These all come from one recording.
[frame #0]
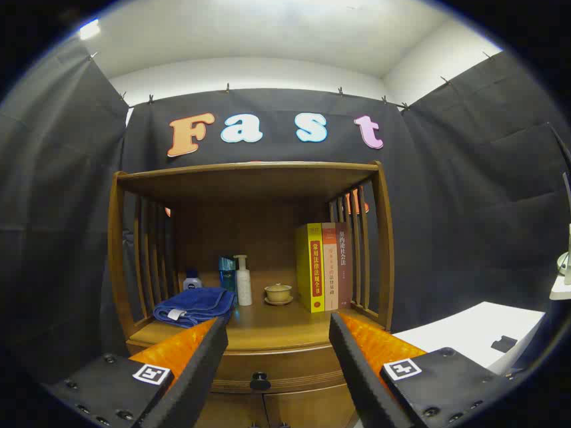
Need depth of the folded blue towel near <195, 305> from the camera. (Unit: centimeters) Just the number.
47.6

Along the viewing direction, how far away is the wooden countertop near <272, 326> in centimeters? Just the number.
47.8

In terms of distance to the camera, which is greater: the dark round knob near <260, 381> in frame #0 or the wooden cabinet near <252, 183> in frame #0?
wooden cabinet

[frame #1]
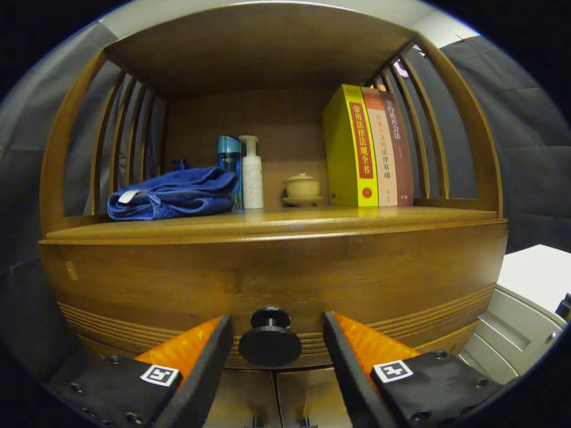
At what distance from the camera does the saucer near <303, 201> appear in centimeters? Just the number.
47.5

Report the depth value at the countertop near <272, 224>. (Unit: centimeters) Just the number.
16.7

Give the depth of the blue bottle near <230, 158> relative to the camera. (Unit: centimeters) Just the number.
46.7

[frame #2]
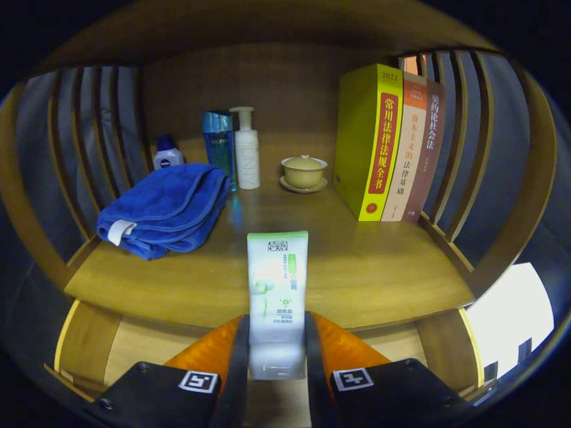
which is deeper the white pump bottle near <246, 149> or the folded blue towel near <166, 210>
white pump bottle

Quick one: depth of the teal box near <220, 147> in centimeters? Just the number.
38.3

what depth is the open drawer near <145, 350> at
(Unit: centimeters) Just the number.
22.6

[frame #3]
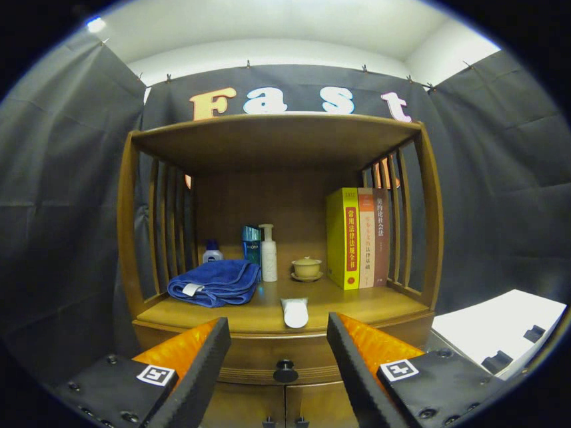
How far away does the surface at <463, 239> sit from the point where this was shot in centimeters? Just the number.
102.2

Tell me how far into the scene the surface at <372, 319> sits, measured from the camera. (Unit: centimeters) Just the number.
32.4

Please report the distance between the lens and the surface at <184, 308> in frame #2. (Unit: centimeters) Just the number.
19.6

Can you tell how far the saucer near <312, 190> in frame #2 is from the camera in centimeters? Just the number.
43.1

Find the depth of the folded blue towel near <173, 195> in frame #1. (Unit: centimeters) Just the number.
26.4

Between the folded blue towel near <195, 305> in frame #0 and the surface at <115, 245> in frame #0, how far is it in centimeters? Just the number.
26.5

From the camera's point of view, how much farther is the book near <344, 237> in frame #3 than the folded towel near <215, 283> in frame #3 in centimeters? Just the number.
10.1

